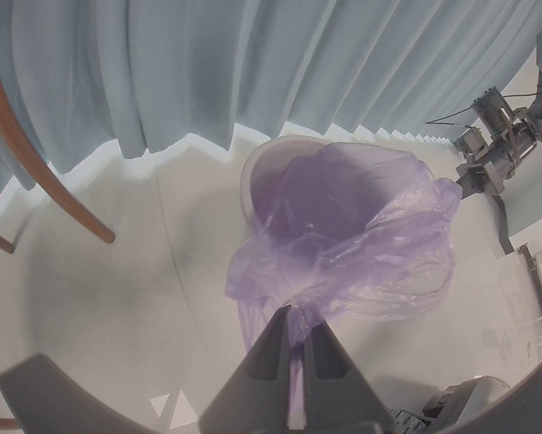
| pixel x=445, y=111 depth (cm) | 87.4 |
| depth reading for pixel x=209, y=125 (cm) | 46.2 |
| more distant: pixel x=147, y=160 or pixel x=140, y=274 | pixel x=147, y=160 |
